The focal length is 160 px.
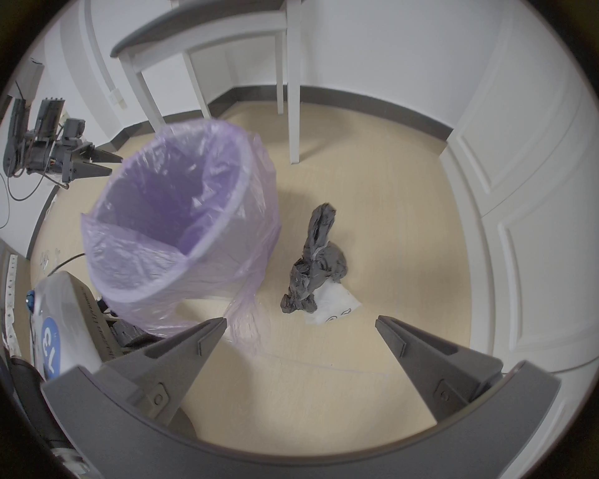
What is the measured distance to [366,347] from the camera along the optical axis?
0.892 feet

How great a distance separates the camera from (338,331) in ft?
0.944

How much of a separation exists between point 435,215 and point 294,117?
19.21 inches

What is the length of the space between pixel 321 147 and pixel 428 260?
47.9 cm

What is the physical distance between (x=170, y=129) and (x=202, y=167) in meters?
0.076

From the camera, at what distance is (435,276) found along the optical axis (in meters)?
0.326

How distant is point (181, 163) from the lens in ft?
0.670

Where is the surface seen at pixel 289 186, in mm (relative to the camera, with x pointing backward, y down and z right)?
(-432, -146, -26)

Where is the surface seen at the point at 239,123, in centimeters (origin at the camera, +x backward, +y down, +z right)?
(-59.6, -51.6, -26.5)

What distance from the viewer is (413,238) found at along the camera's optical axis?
36.9cm

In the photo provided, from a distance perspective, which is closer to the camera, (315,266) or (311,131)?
(315,266)

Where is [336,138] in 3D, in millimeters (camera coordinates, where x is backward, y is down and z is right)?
(-532, -374, 138)

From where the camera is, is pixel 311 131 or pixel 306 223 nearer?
pixel 306 223

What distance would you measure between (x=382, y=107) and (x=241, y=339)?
102.4 centimetres

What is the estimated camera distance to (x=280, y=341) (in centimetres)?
28.0

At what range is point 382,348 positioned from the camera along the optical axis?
269 mm

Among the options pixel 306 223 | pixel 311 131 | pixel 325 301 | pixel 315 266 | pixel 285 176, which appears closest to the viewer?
pixel 315 266

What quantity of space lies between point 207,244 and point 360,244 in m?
0.330

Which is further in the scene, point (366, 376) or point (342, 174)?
point (342, 174)

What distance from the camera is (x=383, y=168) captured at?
47.0 centimetres

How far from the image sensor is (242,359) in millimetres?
262

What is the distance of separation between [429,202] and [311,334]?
0.506 metres

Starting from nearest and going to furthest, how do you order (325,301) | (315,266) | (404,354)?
1. (404,354)
2. (315,266)
3. (325,301)
